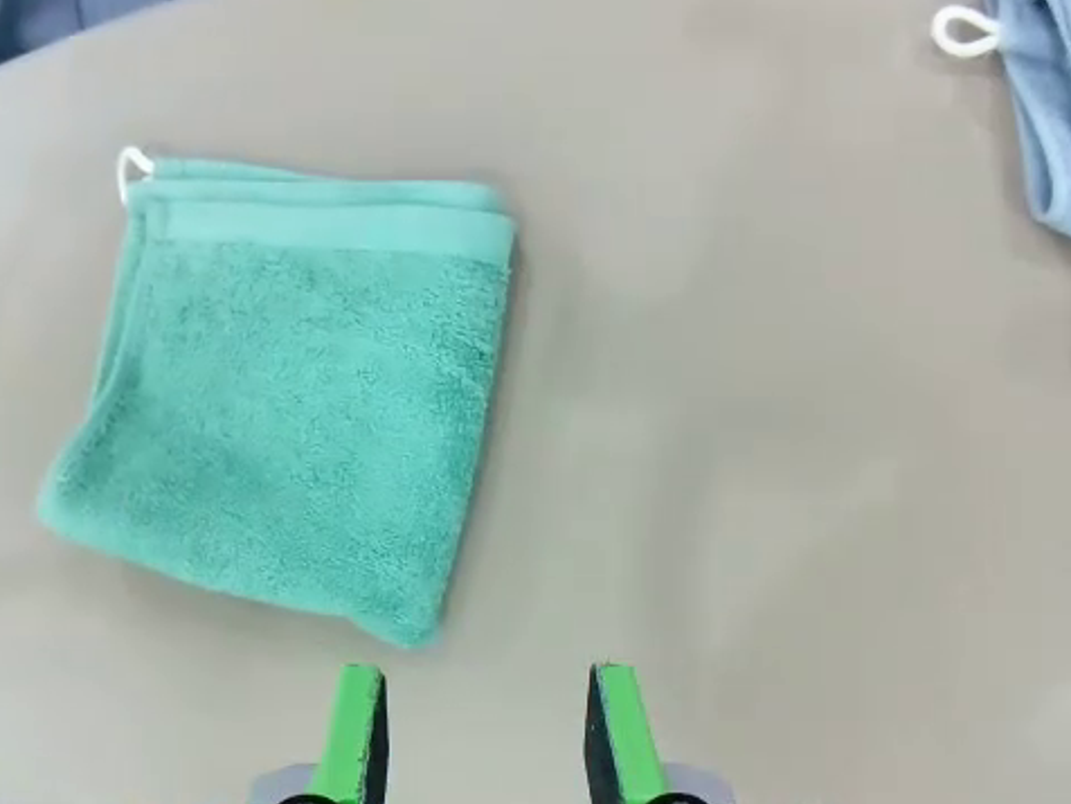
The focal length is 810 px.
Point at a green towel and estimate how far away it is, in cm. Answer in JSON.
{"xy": [298, 426], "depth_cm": 33.6}
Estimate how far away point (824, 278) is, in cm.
28.7
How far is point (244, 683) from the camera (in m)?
0.352
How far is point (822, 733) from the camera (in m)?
0.295
